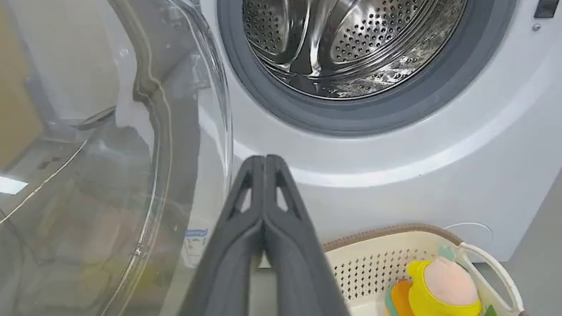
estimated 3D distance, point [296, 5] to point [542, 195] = 574 mm.
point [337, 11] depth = 751 mm.
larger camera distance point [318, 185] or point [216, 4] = Point [318, 185].
